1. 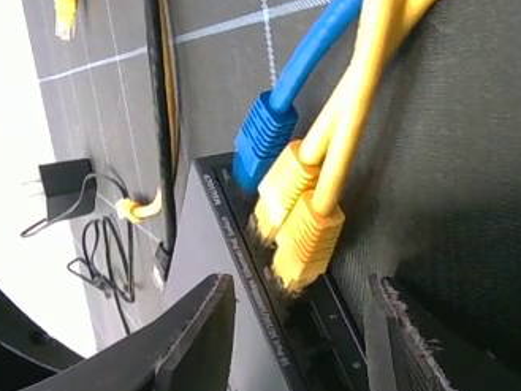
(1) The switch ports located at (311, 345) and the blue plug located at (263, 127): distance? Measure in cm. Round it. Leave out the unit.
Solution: 6
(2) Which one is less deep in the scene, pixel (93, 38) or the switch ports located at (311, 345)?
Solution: switch ports located at (311, 345)
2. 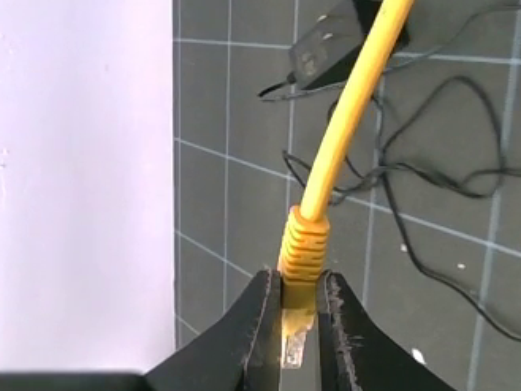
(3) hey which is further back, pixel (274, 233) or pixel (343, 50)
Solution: pixel (274, 233)
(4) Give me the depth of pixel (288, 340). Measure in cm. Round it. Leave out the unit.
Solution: 15
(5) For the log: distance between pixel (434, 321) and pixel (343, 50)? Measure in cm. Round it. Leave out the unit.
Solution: 19
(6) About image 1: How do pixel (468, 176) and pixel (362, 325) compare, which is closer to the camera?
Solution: pixel (468, 176)
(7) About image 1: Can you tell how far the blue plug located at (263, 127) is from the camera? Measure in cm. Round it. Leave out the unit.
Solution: 16
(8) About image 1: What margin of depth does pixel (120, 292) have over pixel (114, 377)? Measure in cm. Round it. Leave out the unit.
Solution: 45
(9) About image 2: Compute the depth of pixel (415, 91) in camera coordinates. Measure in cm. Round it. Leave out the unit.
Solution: 40
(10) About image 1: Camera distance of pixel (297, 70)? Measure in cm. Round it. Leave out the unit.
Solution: 14
